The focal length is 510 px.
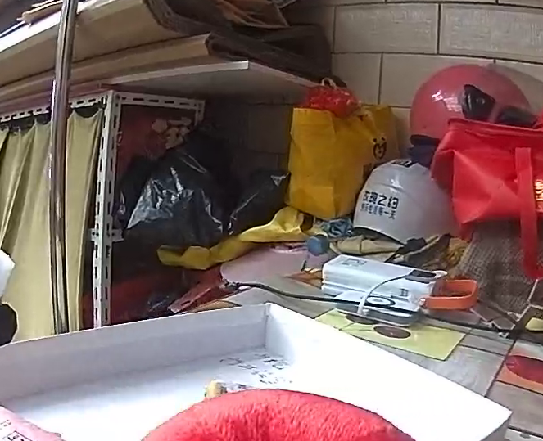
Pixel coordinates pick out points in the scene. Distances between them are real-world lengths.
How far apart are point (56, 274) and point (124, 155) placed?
0.368 metres

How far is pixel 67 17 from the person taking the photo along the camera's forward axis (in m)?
0.875

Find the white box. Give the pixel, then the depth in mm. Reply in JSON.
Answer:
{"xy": [199, 366], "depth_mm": 396}

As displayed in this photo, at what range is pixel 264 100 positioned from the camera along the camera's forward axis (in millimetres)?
1322

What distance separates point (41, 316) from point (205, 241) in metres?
0.555

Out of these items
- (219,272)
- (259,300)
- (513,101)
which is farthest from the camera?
(219,272)

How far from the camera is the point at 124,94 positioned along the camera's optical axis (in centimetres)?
113.7

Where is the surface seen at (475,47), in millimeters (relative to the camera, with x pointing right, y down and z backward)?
(466, -436, -1086)

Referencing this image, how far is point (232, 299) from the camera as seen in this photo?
59.5cm

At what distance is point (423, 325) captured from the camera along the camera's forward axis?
0.563 metres

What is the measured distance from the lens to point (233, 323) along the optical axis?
435 millimetres

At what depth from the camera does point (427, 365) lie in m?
0.439

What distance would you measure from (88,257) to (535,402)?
1.041 metres

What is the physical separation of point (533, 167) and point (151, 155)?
88.2cm

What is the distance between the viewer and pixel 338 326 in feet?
1.769

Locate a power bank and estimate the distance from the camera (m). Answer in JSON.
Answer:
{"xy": [379, 285], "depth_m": 0.610}

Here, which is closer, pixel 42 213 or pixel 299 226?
pixel 299 226

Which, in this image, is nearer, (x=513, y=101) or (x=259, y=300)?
(x=259, y=300)

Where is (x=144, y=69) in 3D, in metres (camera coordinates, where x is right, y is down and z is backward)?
(-0.255, -0.322, -0.997)
